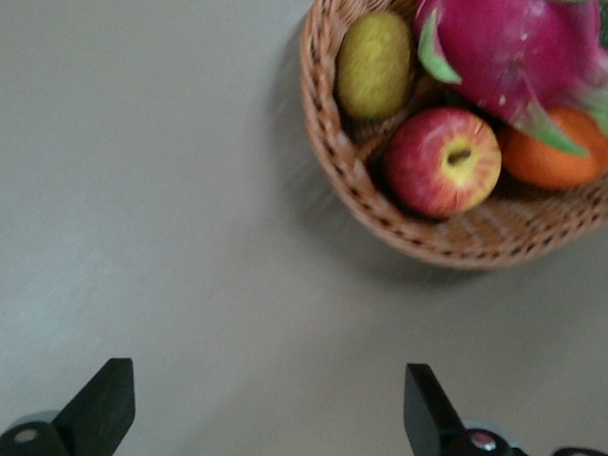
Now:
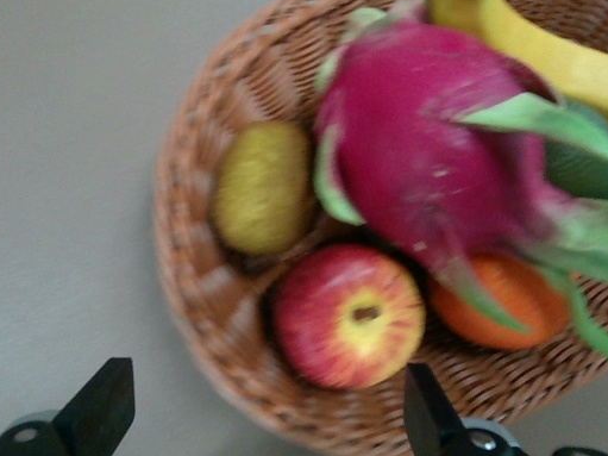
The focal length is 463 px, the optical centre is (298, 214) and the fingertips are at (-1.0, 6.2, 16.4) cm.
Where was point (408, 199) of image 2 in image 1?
[497, 60]
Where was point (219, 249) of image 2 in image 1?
[340, 118]
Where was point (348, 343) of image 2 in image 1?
[448, 176]
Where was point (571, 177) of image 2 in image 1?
out of view
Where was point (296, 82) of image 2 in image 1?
out of view
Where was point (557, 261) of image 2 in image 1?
out of view
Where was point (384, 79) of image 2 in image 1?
out of view
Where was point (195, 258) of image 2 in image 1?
[331, 118]
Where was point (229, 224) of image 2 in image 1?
[354, 93]
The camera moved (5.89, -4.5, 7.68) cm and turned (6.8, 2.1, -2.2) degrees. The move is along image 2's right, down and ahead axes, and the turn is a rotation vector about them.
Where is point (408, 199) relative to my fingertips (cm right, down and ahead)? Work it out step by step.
In image 1: (497, 60)
Lens distortion: small
Without the rotation = (497, 60) rotated by (-6.8, -2.1, 2.2) degrees = (476, 128)
Disparity in y = 128 - 199 = -71 px
Pixels from centre = 128 - 214 = -86 px
Depth = (focal length * move down - pixels from centre * move ahead) / disparity = (463 * (-4.5) - (-86) * 7.68) / (-71) = (-2083.5 - (-660.48)) / (-71) = -1423.02 / (-71) = 20.0 cm
Right of the camera = (x - centre x) * depth / focal length = (408 - 298) * 20.0 / 463 = 4.8 cm
Down from the camera = (y - centre y) * depth / focal length = (199 - 214) * 20.0 / 463 = -0.6 cm
From the fingertips = (right, down, depth) - fingertips = (4.8, -0.6, 20.0) - (-1.0, 6.2, 16.4) = (5.8, -6.8, 3.6) cm
Between the fingers? no
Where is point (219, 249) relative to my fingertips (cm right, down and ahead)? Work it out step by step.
In image 1: (340, 118)
Lens distortion: small
Without the rotation = (340, 118) rotated by (-6.8, -2.1, 2.2) degrees = (325, 176)
Disparity in x = 325 - 219 = 106 px
Pixels from centre = 325 - 298 = 27 px
Depth = (focal length * move right - pixels from centre * move ahead) / disparity = (463 * 5.89 - 27 * 7.68) / 106 = (2727.07 - 207.36) / 106 = 2519.71 / 106 = 23.8 cm
Right of the camera = (x - centre x) * depth / focal length = (219 - 298) * 23.8 / 463 = -4.1 cm
Down from the camera = (y - centre y) * depth / focal length = (249 - 214) * 23.8 / 463 = 1.8 cm
From the fingertips = (right, down, depth) - fingertips = (-4.1, 1.8, 23.8) - (-1.0, 6.2, 16.4) = (-3.1, -4.4, 7.4) cm
Between the fingers? no
